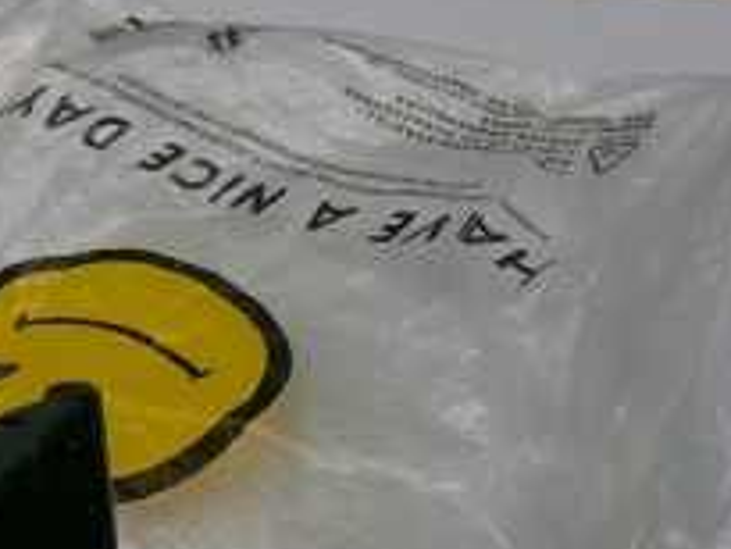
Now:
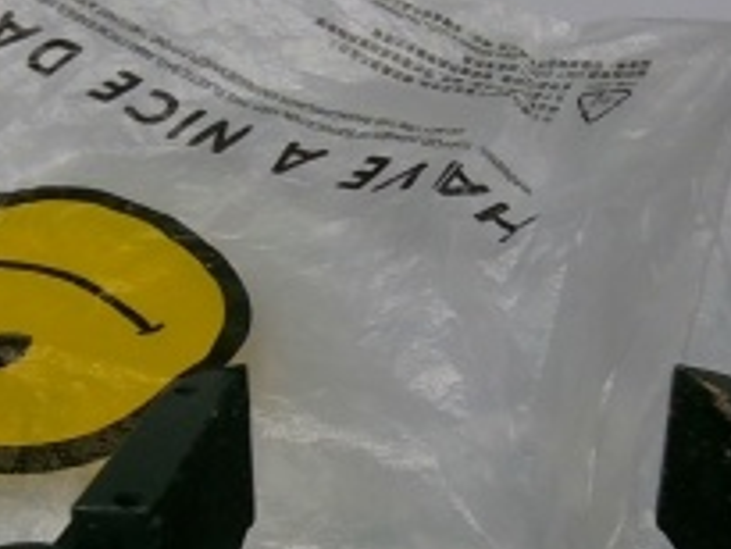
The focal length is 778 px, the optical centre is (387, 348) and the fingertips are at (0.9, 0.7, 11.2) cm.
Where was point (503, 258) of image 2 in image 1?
[523, 300]
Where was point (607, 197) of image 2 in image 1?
[619, 241]
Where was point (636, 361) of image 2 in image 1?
[647, 387]
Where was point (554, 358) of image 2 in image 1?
[573, 389]
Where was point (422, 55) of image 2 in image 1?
[442, 118]
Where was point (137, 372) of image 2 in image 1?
[189, 413]
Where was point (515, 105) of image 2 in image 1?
[530, 159]
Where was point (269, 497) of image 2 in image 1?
[312, 524]
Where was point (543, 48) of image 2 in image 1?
[555, 107]
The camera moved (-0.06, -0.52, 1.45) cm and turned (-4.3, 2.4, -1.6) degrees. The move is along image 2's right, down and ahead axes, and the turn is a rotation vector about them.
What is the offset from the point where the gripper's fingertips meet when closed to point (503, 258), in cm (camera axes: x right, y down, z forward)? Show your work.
In image 1: (523, 300)
Lens distortion: small
With the camera's turn undone = (523, 300) rotated by (4.3, -2.4, 1.6) degrees = (493, 245)
Disparity in y = 245 - 258 = -13 px
Pixels from centre = 245 - 348 = -103 px
Depth = (focal length * move down - pixels from centre * move ahead) / disparity = (778 * (-0.52) - (-103) * 1.45) / (-13) = (-404.56 - (-149.35)) / (-13) = -255.21 / (-13) = 19.6 cm
Right of the camera = (x - centre x) * depth / focal length = (503 - 387) * 19.6 / 778 = 2.9 cm
Down from the camera = (y - centre y) * depth / focal length = (258 - 348) * 19.6 / 778 = -2.3 cm
From the fingertips = (right, down, depth) - fingertips = (2.9, -2.3, 19.6) - (0.9, 0.7, 11.2) = (2.0, -3.0, 8.4) cm
If I closed now, would that point be between the fingertips? no
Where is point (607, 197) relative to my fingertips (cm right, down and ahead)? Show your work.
In image 1: (619, 241)
Lens distortion: small
With the camera's turn undone = (619, 241) rotated by (4.3, -2.4, 1.6) degrees = (590, 189)
Disparity in x = 590 - 607 = -17 px
Pixels from centre = 590 - 387 = 203 px
Depth = (focal length * move right - pixels from centre * move ahead) / disparity = (778 * (-0.06) - 203 * 1.45) / (-17) = (-46.68 - 294.35) / (-17) = -341.03 / (-17) = 20.1 cm
Right of the camera = (x - centre x) * depth / focal length = (607 - 387) * 20.1 / 778 = 5.7 cm
Down from the camera = (y - centre y) * depth / focal length = (197 - 348) * 20.1 / 778 = -3.9 cm
From the fingertips = (right, down, depth) - fingertips = (5.7, -3.9, 20.1) - (0.9, 0.7, 11.2) = (4.8, -4.6, 8.9) cm
If I closed now, would that point be between the fingertips? no
